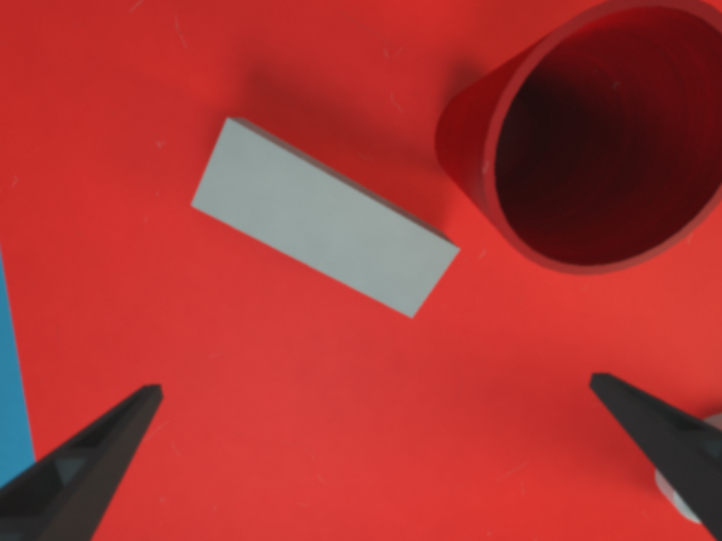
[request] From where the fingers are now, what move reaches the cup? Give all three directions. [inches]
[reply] 3.7 in to the right / 2.2 in up / 3.1 in forward
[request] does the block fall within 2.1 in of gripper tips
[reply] no
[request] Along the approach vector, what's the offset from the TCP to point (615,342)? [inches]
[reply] 5.2 in
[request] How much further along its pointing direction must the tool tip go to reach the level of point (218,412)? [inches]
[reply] 5.3 in
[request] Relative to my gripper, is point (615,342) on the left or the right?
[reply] right
